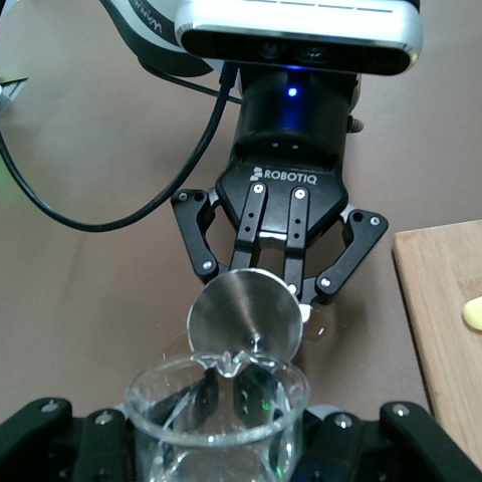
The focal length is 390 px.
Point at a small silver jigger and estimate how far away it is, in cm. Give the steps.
Pixel: (245, 310)
Edge pixels: (191, 306), (301, 318)
Apparent span = sqrt((301 - 191)^2 + (318 - 306)^2) = 111 px
Real span: about 5.4 cm
Distance = focal length * real span / apparent span = 390 * 5.4 / 111 = 19.0 cm
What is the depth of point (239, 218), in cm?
21.7
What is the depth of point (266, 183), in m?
0.228
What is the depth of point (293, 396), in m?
0.125
